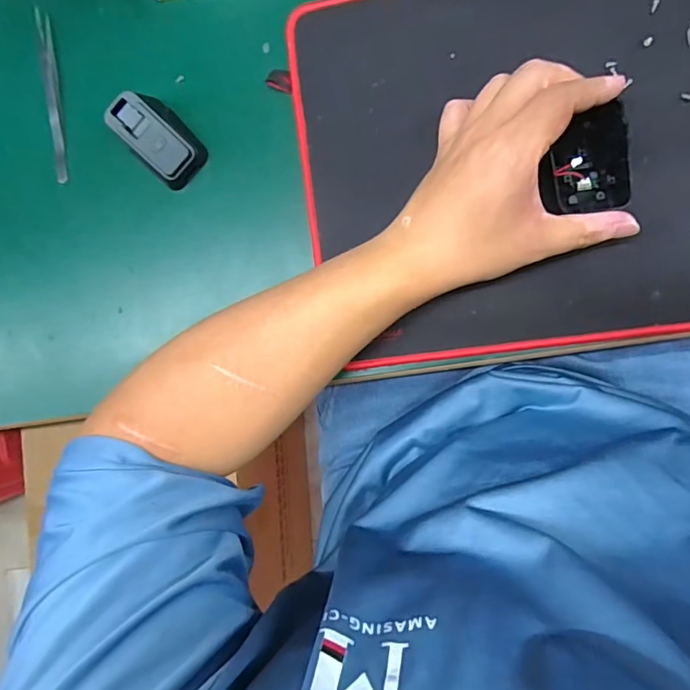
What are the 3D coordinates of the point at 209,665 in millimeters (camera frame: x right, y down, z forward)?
(-62, 146, 230)

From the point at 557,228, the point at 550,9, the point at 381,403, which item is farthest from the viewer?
the point at 381,403

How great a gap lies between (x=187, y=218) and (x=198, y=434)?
174 mm

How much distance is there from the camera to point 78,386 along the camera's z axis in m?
0.413

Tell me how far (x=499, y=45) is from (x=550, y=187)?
116mm

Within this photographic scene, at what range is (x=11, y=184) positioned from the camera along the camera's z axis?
40.3 cm

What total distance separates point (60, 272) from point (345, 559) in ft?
1.037

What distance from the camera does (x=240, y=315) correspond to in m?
0.317

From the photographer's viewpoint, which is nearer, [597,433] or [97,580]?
[97,580]

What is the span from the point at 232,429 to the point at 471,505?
16.6cm

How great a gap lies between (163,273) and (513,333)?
10.69 inches

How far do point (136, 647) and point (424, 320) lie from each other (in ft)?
0.823

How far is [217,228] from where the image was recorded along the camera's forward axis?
15.11 inches

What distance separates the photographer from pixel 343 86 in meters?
0.352

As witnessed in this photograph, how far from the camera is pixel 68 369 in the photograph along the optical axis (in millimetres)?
409

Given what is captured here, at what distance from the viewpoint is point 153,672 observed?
21.9 centimetres

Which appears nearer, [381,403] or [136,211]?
[136,211]

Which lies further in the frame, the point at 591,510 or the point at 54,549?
the point at 591,510

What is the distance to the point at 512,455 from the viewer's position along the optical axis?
0.375 metres

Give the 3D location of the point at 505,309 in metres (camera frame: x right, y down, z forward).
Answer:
(0.113, -0.025, 0.345)

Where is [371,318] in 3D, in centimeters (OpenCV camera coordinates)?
(1.7, -1.7, 30.9)

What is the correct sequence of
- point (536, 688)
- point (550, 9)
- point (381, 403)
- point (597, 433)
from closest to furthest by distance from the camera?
point (536, 688) → point (550, 9) → point (597, 433) → point (381, 403)

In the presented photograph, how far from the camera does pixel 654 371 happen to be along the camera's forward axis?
1.465 ft
